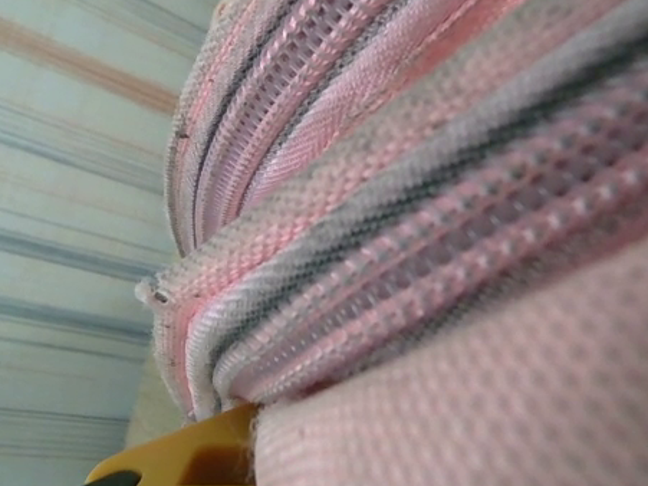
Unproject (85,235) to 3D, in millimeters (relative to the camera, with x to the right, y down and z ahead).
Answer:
(-287, -10, 682)

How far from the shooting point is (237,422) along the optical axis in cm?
7.6

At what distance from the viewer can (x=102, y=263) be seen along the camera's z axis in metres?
0.694

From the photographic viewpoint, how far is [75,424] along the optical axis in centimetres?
68.2

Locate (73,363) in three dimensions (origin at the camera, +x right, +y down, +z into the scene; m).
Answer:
(-0.295, 0.141, 0.680)

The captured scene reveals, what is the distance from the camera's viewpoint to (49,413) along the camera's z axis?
66.6 cm

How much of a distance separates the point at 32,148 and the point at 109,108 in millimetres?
104

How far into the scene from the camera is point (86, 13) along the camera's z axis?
0.673 m

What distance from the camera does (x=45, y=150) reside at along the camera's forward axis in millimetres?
653

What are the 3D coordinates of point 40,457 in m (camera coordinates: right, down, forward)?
(-0.323, 0.244, 0.662)

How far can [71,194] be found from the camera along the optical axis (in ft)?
2.200

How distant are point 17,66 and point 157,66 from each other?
0.541 ft

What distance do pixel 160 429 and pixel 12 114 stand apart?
385 mm

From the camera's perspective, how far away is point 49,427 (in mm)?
667

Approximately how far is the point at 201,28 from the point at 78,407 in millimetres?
511

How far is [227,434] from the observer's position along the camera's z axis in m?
0.074
